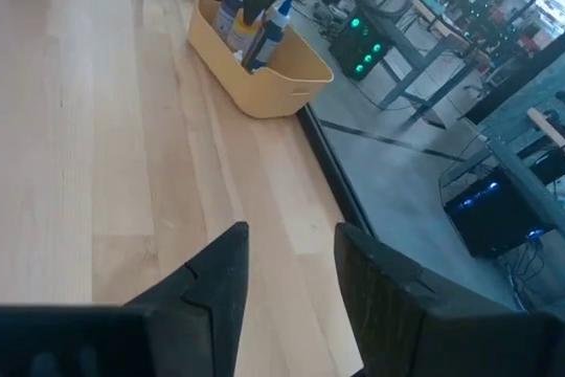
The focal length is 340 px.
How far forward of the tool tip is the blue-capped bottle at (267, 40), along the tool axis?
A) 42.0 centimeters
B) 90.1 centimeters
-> A
